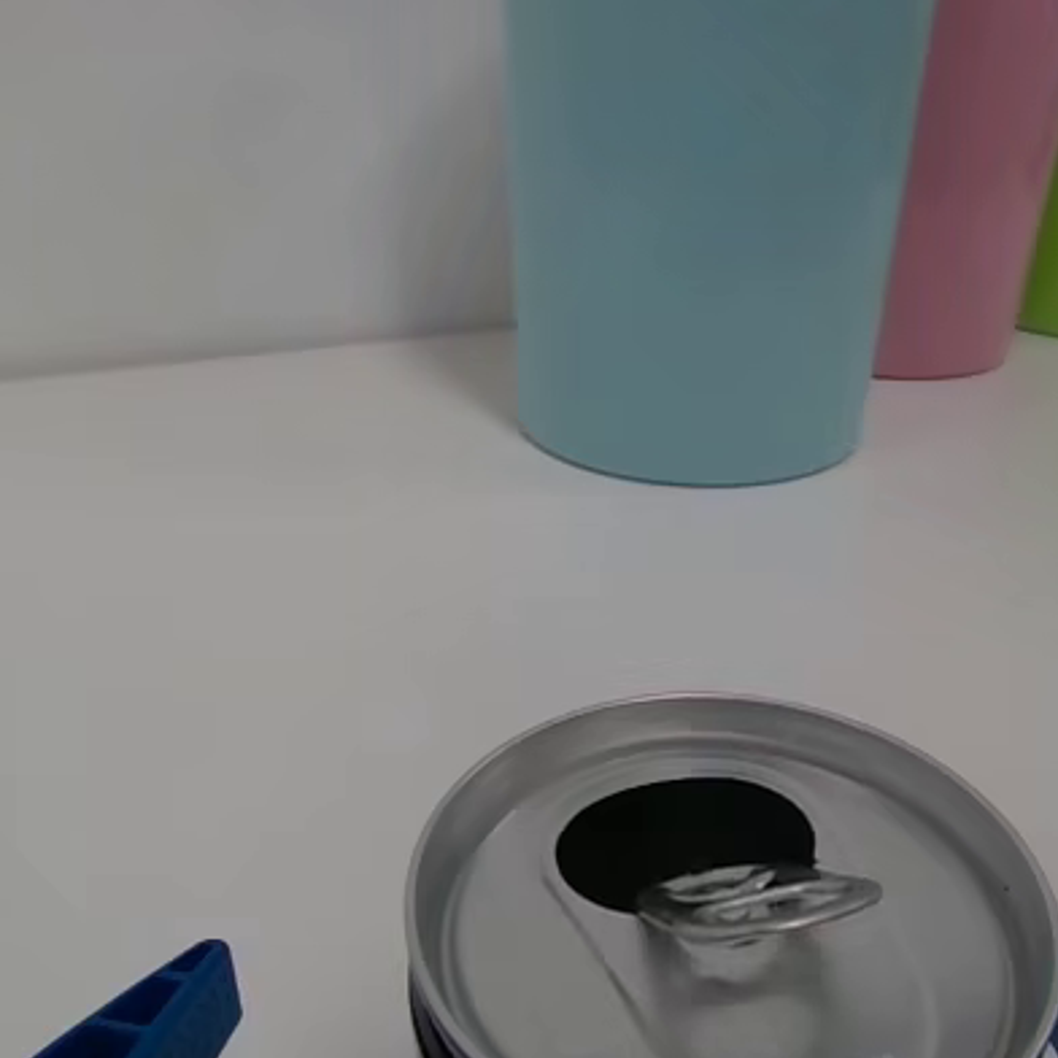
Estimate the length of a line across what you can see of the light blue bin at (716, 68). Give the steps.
Physical size: about 14.2 cm
Opposite edges: (511, 140), (908, 140)
Size in pixels = 908 - 511 = 397 px
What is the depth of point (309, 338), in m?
0.546
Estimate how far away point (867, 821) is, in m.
0.097
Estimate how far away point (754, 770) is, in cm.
10.3
